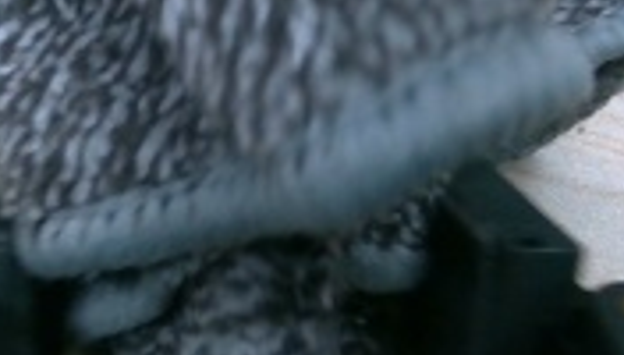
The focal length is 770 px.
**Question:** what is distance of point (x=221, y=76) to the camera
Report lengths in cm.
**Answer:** Its depth is about 5.6 cm.

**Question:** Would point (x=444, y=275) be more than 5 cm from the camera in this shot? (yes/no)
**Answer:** yes

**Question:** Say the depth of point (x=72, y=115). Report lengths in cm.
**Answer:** 6.3 cm, roughly.

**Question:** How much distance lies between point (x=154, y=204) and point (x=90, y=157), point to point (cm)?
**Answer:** Estimated: 0.7 cm.

